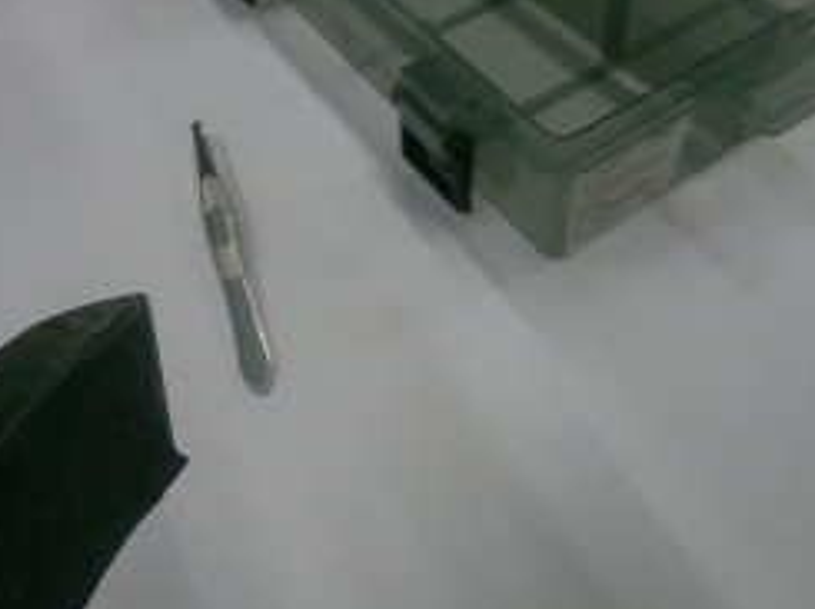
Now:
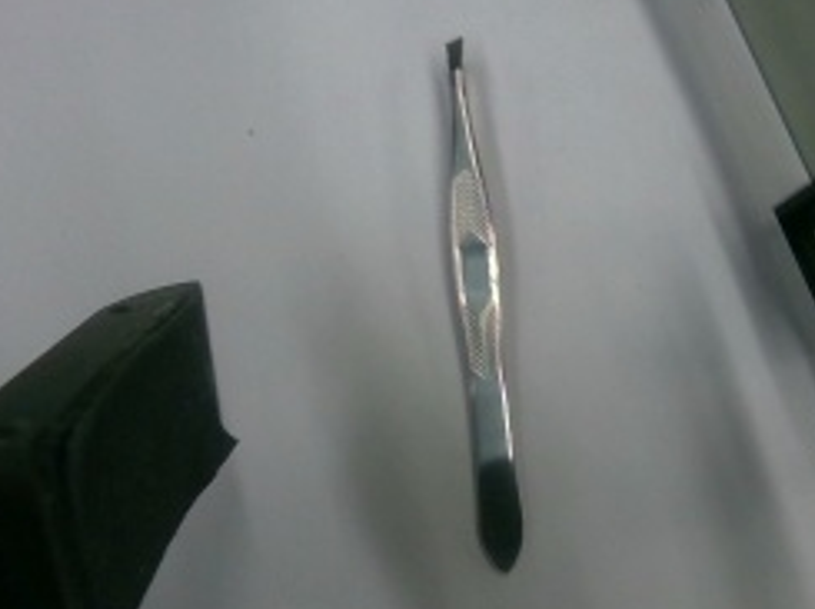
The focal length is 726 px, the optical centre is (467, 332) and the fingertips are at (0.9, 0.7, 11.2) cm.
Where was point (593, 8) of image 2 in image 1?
[285, 97]
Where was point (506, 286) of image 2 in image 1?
[243, 229]
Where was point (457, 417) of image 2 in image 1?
[220, 308]
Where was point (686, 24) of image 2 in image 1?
[346, 96]
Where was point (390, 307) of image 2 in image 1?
[174, 268]
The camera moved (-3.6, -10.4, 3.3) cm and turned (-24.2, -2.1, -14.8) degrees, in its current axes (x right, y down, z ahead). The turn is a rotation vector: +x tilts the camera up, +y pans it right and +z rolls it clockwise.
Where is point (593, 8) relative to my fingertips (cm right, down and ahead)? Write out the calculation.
Same point in image 1: (285, 97)
Lens distortion: small
Corrected for the turn = (285, 97) rotated by (24.2, 2.1, 14.8) degrees = (396, -370)
Disparity in y = -370 − 8 = -378 px
Pixels from centre = -370 − 332 = -702 px
Depth = (focal length × move down − pixels from centre × move ahead) ÷ disparity = (726 × (-10.4) − (-702) × 3.3) ÷ (-378) = (-7550.4 − (-2316.6)) ÷ (-378) = -5233.8 ÷ (-378) = 13.8 cm
Right of the camera = (x − centre x) × depth ÷ focal length = (593 − 467) × 13.8 ÷ 726 = 2.4 cm
Down from the camera = (y − centre y) × depth ÷ focal length = (8 − 332) × 13.8 ÷ 726 = -6.2 cm
Offset = (right, down, depth) − fingertips = (2.4, -6.2, 13.8) − (0.9, 0.7, 11.2) = (1.5, -6.9, 2.6) cm
Would the fingertips close on that exact spot? no
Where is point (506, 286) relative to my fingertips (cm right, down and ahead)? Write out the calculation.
Same point in image 1: (243, 229)
Lens distortion: small
Corrected for the turn = (243, 229) rotated by (24.2, 2.1, 14.8) degrees = (317, -185)
Disparity in y = -185 − 286 = -471 px
Pixels from centre = -185 − 332 = -517 px
Depth = (focal length × move down − pixels from centre × move ahead) ÷ disparity = (726 × (-10.4) − (-517) × 3.3) ÷ (-471) = (-7550.4 − (-1706.1)) ÷ (-471) = -5844.3 ÷ (-471) = 12.4 cm
Right of the camera = (x − centre x) × depth ÷ focal length = (506 − 467) × 12.4 ÷ 726 = 0.7 cm
Down from the camera = (y − centre y) × depth ÷ focal length = (286 − 332) × 12.4 ÷ 726 = -0.8 cm
Offset = (right, down, depth) − fingertips = (0.7, -0.8, 12.4) − (0.9, 0.7, 11.2) = (-0.2, -1.5, 1.2) cm
Would the fingertips close on that exact spot? no
